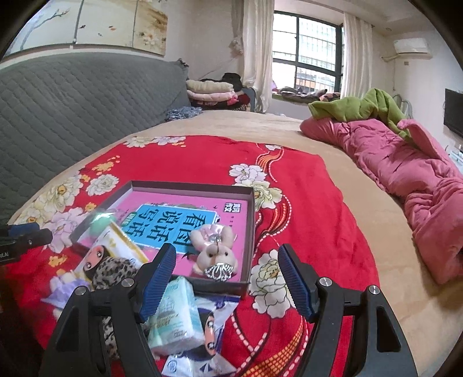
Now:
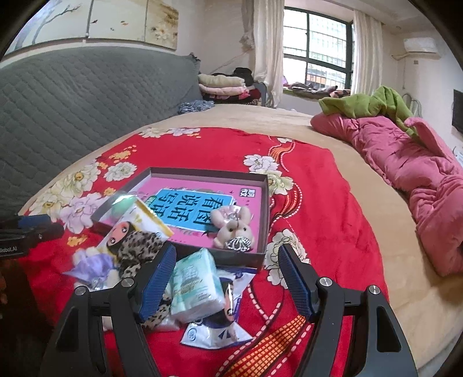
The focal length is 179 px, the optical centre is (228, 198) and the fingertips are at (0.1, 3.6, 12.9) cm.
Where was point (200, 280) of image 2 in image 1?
[176, 315]
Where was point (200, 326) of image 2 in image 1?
[181, 358]
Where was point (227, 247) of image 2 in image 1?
[207, 275]
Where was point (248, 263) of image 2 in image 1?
[231, 290]
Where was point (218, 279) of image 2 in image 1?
[196, 312]
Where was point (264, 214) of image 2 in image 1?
[249, 232]
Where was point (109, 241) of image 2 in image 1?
[85, 266]
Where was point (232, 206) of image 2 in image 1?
[214, 225]
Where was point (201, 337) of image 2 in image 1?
[182, 369]
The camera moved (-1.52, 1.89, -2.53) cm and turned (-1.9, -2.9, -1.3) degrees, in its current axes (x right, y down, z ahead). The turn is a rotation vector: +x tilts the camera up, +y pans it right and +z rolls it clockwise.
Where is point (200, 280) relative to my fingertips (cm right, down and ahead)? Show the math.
Same point in image 1: (176, 315)
Lens distortion: too large to triangulate
Depth by eye ~ 16.6 cm
Right of the camera ~ -2.8 cm
Down from the camera ~ 8.3 cm
From the fingertips = (right, down, depth) - fingertips = (-2.8, 8.3, 16.6) - (0.1, 3.6, 12.9) = (-2.9, 4.7, 3.7) cm
Between the fingers? no
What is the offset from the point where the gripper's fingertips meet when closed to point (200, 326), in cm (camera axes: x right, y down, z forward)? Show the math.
Same point in image 1: (181, 358)
Lens distortion: too large to triangulate
Depth by eye ~ 15.2 cm
Right of the camera ~ -2.9 cm
Down from the camera ~ 13.4 cm
From the fingertips = (right, down, depth) - fingertips = (-2.9, 13.4, 15.2) - (0.1, 3.6, 12.9) = (-3.0, 9.8, 2.3) cm
Between the fingers? no
